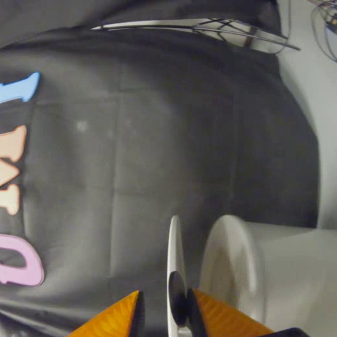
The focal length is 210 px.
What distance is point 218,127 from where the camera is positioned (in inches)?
23.74

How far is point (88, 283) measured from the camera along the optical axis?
61.5 cm

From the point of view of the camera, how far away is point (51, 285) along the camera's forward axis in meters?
0.618

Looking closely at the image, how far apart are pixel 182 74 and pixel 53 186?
0.603m

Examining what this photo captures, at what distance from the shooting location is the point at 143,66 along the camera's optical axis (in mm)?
617

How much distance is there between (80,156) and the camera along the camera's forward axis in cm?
63.2

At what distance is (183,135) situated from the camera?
606 mm

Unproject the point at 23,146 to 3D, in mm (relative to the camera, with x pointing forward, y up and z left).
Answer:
(646, 118, 539)

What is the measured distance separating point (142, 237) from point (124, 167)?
0.251 meters

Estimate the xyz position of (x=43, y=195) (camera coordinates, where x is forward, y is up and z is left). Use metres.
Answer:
(0.644, -0.096, 0.444)

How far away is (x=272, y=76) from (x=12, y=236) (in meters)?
1.223

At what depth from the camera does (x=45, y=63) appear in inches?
25.25

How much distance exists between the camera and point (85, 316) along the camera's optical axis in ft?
1.987

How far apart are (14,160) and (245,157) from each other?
0.816m
